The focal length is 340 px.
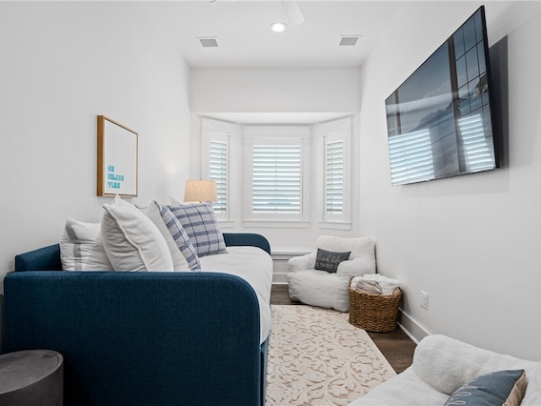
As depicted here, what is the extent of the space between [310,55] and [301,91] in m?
0.46

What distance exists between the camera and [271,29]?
3.39 m

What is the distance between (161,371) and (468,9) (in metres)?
2.40

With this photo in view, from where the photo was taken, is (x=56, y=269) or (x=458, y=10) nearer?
(x=56, y=269)

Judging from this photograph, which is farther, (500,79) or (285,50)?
(285,50)

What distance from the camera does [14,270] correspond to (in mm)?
1431

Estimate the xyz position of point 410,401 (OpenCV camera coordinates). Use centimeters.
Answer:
(45, 64, 108)

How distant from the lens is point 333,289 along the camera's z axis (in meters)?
3.33

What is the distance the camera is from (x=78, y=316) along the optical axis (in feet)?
4.23

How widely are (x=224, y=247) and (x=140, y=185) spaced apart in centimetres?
88

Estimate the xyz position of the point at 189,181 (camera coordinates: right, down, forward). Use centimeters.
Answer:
(-93, -25, 389)

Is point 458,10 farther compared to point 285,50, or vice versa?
point 285,50

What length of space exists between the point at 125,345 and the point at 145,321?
121mm

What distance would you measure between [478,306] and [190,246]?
5.35 feet

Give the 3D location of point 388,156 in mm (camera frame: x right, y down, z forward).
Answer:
(1133, -444, 3224)

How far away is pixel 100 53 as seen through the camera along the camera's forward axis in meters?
2.17

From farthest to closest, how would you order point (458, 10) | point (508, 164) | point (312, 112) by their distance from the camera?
point (312, 112) > point (458, 10) > point (508, 164)

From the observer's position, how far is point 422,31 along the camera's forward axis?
2.50 m

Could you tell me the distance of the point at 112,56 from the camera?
7.65 ft

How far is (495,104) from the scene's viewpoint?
1600mm

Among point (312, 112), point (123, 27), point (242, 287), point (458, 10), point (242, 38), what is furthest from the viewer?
point (312, 112)

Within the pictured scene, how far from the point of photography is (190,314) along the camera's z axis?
1.28 metres

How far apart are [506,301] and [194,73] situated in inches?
162
